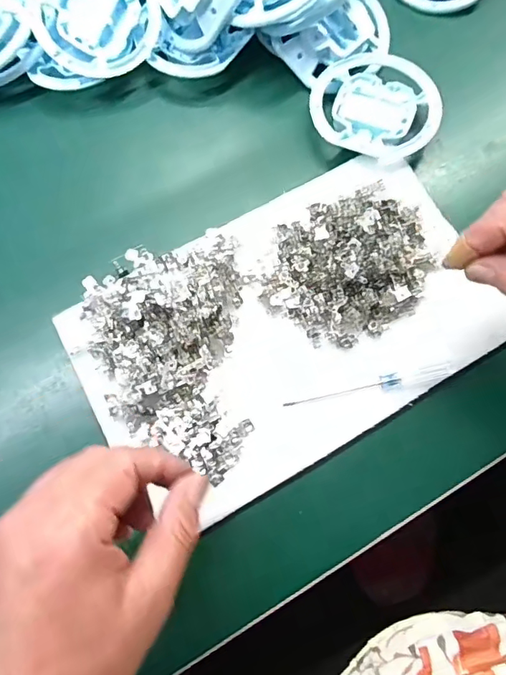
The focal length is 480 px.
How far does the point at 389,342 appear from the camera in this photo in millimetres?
348

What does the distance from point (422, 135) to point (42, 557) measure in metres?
0.393

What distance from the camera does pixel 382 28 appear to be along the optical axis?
44.1cm

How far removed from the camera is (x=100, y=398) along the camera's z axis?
0.338m

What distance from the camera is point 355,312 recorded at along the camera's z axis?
349 millimetres

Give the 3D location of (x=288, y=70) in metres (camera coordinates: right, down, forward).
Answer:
(0.032, -0.243, 0.441)

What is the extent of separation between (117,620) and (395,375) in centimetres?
22.8

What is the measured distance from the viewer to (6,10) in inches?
15.84

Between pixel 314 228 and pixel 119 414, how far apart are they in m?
0.199

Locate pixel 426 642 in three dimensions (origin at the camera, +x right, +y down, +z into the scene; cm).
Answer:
(13.0, 22.7, 36.1)

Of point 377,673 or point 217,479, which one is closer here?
point 217,479

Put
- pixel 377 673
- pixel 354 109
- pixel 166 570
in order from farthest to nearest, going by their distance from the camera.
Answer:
pixel 354 109, pixel 377 673, pixel 166 570

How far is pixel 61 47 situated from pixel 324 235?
0.904ft

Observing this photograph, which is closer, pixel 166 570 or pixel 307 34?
pixel 166 570

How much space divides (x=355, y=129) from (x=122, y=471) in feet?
1.099

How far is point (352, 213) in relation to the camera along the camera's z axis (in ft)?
1.214

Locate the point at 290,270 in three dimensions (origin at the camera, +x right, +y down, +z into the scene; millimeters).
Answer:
(28, -50, 358)

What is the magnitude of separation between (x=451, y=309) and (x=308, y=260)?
0.112 meters

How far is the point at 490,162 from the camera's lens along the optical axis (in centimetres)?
40.8

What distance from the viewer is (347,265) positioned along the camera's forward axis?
35.1 cm

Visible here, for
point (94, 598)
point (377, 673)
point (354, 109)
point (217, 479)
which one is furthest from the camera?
point (354, 109)

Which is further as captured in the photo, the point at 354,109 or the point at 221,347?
the point at 354,109

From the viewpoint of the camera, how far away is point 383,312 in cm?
35.1
